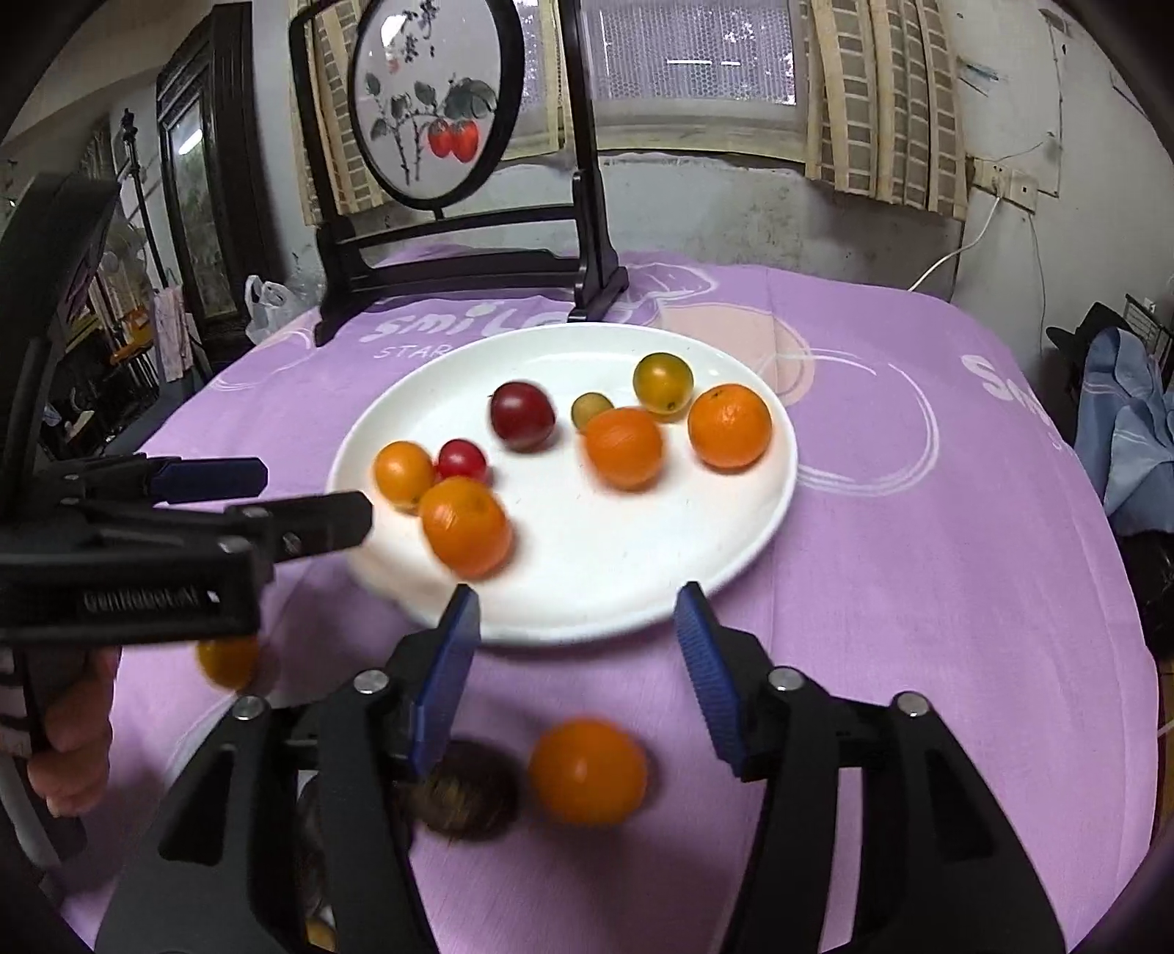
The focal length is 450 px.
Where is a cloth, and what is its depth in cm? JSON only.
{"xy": [943, 551], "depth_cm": 17.5}
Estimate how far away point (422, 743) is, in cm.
6.6
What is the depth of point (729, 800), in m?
0.125
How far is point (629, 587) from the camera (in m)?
0.191
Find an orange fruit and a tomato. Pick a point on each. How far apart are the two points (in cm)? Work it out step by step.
Orange fruit: pixel (462, 518), depth: about 19.1 cm
Tomato: pixel (662, 382), depth: about 26.2 cm
Offset in the image plane: about 12.4 cm
Depth offset = 26.2 - 19.1 = 7.1 cm
Distance = sqrt(offset in the image plane^2 + depth offset^2) = sqrt(12.4^2 + 7.1^2) = 14.3 cm
